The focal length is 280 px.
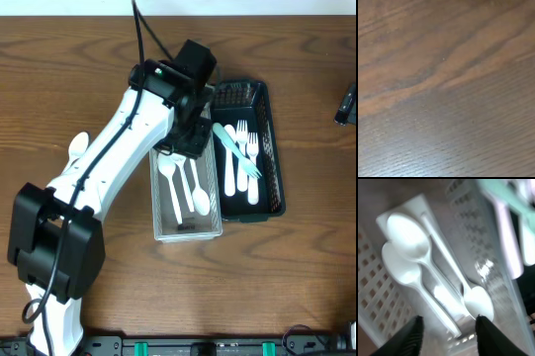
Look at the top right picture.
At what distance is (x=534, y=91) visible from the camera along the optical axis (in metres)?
0.275

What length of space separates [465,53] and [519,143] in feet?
0.343

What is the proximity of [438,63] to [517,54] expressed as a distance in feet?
0.253

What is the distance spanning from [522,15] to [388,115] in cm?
16.3

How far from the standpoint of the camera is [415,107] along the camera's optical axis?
10.75 inches

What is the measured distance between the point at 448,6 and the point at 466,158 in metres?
0.151

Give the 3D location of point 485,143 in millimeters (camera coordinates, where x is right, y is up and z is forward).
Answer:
(38, -55, 276)

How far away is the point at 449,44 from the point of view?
0.893 ft

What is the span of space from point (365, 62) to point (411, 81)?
0.163ft

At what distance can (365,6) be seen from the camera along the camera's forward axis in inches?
10.60

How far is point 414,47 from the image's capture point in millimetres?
271

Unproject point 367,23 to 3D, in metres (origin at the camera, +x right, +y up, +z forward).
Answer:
(-0.078, 0.064, 0.270)

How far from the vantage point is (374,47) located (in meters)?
0.271

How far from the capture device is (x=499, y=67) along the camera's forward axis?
0.274m

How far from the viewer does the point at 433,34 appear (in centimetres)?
27.2

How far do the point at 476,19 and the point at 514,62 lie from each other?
0.055m

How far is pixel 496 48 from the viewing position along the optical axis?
273 millimetres

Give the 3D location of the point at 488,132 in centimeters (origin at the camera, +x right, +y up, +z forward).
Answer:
(4.2, -4.4, 27.5)
